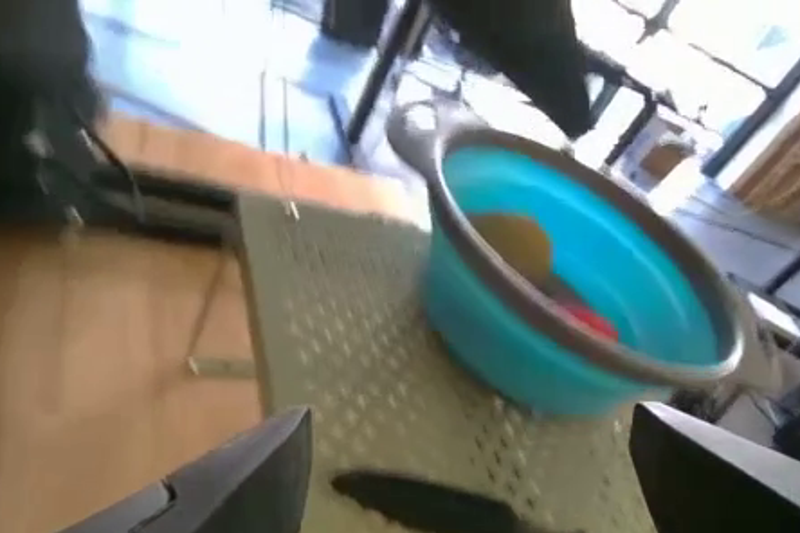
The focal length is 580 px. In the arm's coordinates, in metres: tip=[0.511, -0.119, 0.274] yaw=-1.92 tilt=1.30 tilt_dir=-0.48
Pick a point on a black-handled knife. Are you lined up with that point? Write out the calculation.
Black-handled knife: pixel (445, 512)
Going straight down, the gripper lands: below the picture
Offset right in the picture ≈ 0.048 m
Offset up in the picture ≈ 0.065 m
Picture right, in the arm's axes = (cos(yaw), sin(yaw)) = (cos(-1.92), sin(-1.92)) = (-0.342, -0.940)
Picture up, in the arm's axes = (-sin(yaw), cos(yaw)) = (0.940, -0.342)
Move = offset right × picture right + offset up × picture up = 0.048 × (-0.342, -0.940) + 0.065 × (0.940, -0.342) = (0.045, -0.067) m
New position = tip + move = (0.511, -0.119) + (0.045, -0.067) = (0.556, -0.186) m
Distance to move = √(0.045² + (-0.067)²) = 0.081 m
Lined up (within 0.02 m)? 0.081 ≥ 0.02, so no
